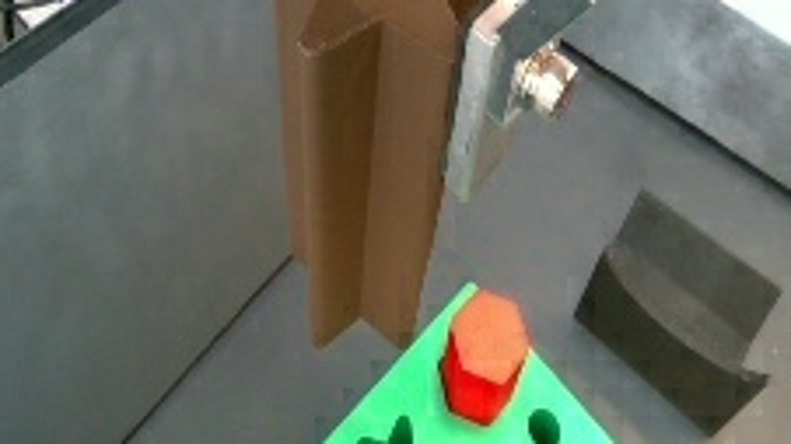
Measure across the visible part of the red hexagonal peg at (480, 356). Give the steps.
True size ≈ 4.4 cm
Opposite edges: (451, 346), (520, 371)
Size in the image = √((520 − 451)² + (371 − 346)²) = 73 px
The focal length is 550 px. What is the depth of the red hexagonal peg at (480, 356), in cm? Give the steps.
Depth = focal length × true size / size in the image = 550 × 4.4 / 73 = 33.2 cm
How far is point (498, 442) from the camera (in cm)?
36.8
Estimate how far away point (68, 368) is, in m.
0.396
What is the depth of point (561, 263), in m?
0.494
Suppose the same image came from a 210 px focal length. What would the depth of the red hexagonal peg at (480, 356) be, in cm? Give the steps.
Depth = focal length × true size / size in the image = 210 × 4.4 / 73 = 12.7 cm
